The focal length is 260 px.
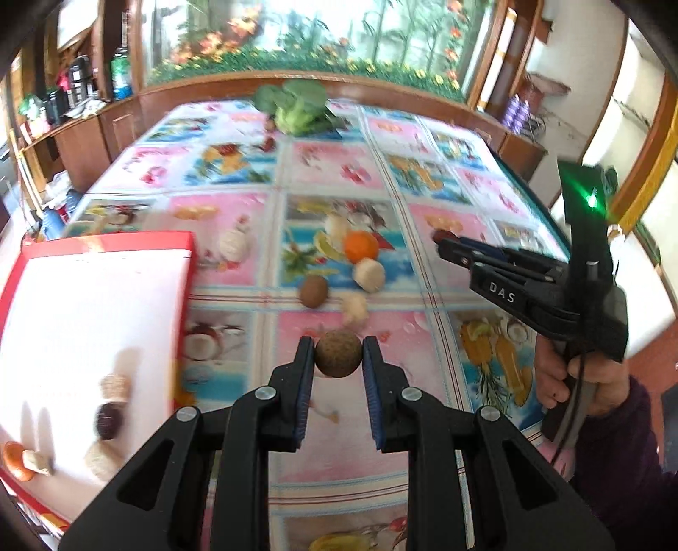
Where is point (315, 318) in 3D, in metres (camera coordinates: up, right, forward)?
(-0.030, -0.016, 0.196)

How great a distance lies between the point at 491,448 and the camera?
0.168ft

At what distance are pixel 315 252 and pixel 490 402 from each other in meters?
0.203

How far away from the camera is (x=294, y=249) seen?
236 millimetres

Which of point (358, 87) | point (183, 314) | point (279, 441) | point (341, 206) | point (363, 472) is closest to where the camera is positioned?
point (279, 441)

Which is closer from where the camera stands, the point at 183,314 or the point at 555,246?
the point at 183,314

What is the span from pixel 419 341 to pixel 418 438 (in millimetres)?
143

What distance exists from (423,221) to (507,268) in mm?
156

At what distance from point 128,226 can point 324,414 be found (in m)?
0.279

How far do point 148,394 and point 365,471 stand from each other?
0.503 ft

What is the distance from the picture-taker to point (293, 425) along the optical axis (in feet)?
0.229

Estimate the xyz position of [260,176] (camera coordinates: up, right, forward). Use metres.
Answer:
(0.130, -0.095, 0.299)

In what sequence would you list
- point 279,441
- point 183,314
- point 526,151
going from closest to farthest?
point 279,441 → point 183,314 → point 526,151

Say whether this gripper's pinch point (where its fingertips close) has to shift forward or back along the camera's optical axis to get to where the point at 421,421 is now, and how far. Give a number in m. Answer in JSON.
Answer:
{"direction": "back", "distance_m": 0.065}

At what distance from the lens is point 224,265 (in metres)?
0.213

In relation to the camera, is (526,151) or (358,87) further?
(526,151)

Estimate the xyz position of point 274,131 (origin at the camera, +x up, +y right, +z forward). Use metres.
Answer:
(0.258, -0.107, 0.392)

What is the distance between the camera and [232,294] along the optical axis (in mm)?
198

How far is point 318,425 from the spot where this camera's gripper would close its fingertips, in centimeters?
6.2

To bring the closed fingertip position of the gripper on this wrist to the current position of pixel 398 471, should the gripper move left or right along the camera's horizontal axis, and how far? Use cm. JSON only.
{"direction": "right", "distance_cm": 4.1}

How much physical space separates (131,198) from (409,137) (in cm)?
49.8

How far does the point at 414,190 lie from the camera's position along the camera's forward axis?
330 mm

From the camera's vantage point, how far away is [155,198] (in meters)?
0.253

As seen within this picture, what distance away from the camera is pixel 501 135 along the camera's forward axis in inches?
42.31

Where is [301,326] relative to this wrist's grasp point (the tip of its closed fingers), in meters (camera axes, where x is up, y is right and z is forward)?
(0.000, -0.026, 0.060)

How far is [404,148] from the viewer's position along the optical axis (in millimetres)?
423
